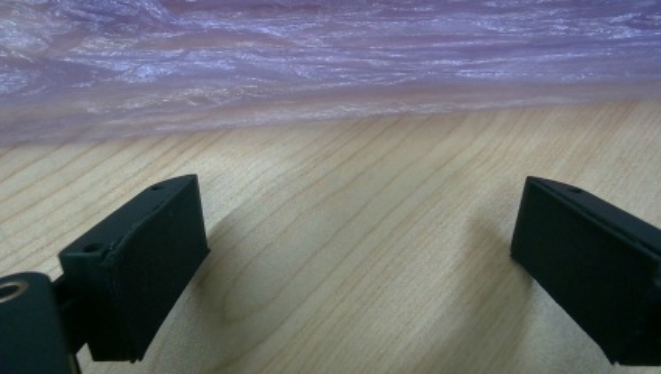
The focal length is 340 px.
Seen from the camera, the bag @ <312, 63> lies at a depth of 13.0 centimetres.
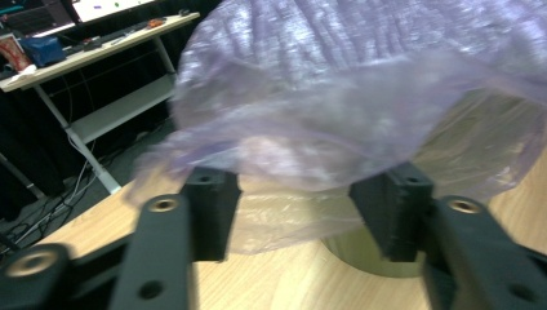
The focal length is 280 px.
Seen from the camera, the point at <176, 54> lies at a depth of 212.5 centimetres.
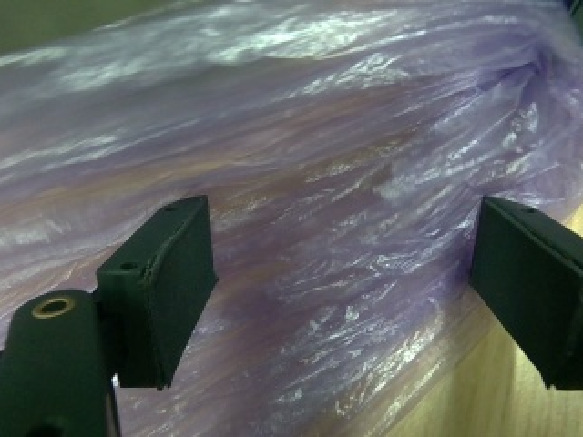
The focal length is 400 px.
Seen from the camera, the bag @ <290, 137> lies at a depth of 11.4 centimetres.
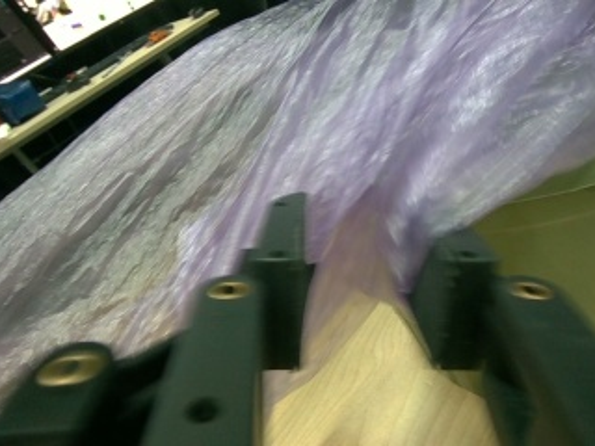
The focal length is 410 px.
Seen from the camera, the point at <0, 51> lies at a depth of 158.2 centimetres.
